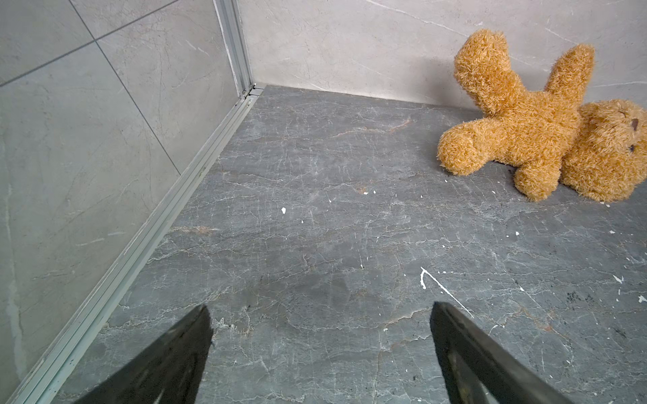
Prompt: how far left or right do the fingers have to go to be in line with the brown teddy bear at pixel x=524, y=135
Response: 30.7 centimeters to the right, approximately.

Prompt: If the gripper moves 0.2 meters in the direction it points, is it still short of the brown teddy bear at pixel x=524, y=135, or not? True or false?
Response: True

